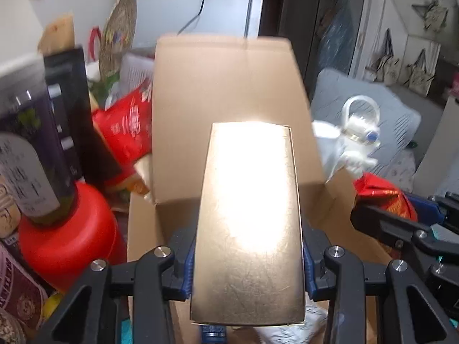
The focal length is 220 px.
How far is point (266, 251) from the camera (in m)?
0.081
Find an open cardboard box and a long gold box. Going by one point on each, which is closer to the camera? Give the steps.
Open cardboard box: at (226, 88), depth ≈ 29.5 cm
Long gold box: at (247, 224), depth ≈ 8.8 cm
Compare the depths: 8.8 < 29.5
Answer: long gold box
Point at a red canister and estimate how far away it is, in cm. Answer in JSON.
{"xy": [67, 232], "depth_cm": 11.5}
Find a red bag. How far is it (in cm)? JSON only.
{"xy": [128, 124], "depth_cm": 33.4}
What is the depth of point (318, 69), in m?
1.961
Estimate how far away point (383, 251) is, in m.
0.200
